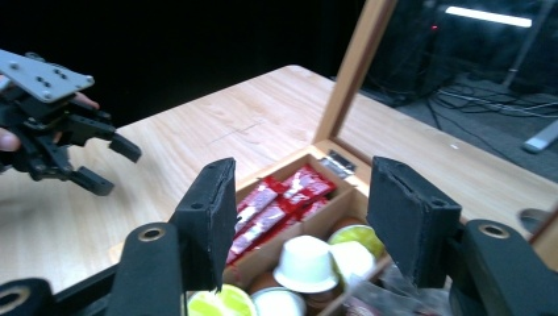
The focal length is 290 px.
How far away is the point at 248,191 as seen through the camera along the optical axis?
11.48 inches

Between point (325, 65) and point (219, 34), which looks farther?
point (325, 65)

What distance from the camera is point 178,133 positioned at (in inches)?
19.54

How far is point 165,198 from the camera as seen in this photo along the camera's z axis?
0.38 metres

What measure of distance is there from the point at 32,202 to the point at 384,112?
0.47m

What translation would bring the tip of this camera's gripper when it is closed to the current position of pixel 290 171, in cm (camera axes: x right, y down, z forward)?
(0.4, 0.9, 20.7)

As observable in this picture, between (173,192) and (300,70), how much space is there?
0.42 metres

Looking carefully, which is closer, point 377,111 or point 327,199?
point 377,111

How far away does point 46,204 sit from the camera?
0.39 m

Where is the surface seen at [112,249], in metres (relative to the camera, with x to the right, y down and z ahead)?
(-0.141, 0.078, 0.242)

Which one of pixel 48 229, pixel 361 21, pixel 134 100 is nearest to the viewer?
pixel 361 21

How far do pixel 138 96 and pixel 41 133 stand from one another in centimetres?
82.5

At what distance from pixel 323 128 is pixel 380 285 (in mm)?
173

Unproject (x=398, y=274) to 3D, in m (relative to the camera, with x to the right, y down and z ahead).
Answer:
(0.089, 0.086, 0.211)

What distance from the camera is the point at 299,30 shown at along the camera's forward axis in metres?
1.42

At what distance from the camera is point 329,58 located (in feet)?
5.11

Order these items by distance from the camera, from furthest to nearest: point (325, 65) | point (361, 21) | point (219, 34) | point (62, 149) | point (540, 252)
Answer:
point (325, 65) → point (219, 34) → point (62, 149) → point (361, 21) → point (540, 252)

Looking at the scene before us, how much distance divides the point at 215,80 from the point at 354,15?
78.8 centimetres

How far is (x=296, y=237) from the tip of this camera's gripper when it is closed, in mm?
149

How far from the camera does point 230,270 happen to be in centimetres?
22.6

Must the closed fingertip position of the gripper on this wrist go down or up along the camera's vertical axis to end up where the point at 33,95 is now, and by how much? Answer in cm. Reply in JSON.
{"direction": "up", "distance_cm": 6.6}

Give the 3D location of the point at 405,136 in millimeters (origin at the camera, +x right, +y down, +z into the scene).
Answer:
(123, -21, 274)

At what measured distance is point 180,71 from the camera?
1116 millimetres

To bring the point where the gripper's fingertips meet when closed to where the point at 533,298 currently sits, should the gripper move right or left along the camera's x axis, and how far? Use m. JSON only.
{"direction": "right", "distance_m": 0.033}

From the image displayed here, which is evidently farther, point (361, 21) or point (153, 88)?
point (153, 88)

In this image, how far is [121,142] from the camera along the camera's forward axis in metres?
0.36

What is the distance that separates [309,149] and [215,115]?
265 mm
